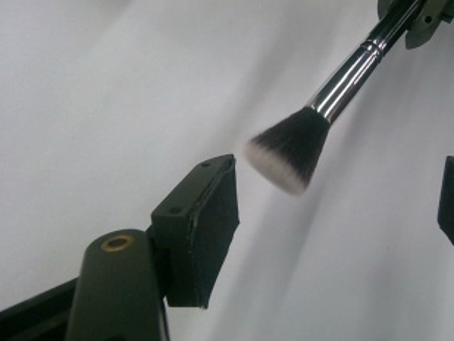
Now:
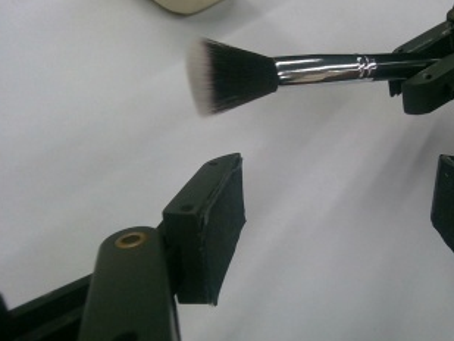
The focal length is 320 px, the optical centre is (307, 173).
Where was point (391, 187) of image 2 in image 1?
[379, 107]
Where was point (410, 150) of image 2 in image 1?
[391, 61]
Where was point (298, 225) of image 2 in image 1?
hidden
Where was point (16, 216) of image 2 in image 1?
[17, 241]
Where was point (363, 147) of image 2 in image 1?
hidden
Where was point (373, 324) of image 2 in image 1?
[387, 243]
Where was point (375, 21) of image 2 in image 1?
out of view
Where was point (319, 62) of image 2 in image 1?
moved
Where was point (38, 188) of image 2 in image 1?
[25, 208]
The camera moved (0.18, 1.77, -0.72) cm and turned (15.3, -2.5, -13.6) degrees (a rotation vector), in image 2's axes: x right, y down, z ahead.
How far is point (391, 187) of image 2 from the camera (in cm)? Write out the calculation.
In image 1: (379, 107)
Lens distortion: small
With the camera's turn undone = (379, 107) rotated by (-15.3, 2.5, 13.6) degrees = (396, 213)
Shift in y = 213 − 187 = 26 px
Pixels from centre = 213 − 173 = 40 px
Depth = (focal length × move down − pixels from centre × move ahead) / shift = (320 × 1.77 − 40 × (-0.72)) / 26 = (566.4 − (-28.8)) / 26 = 595.2 / 26 = 22.9 cm
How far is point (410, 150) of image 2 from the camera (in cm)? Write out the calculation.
In image 1: (391, 61)
Lens distortion: small
With the camera's turn undone = (391, 61) rotated by (-15.3, 2.5, 13.6) degrees = (415, 172)
Shift in y = 172 − 150 = 22 px
Pixels from centre = 172 − 173 = -1 px
Depth = (focal length × move down − pixels from centre × move ahead) / shift = (320 × 1.77 − (-1) × (-0.72)) / 22 = (566.4 − 0.72) / 22 = 565.68 / 22 = 25.7 cm
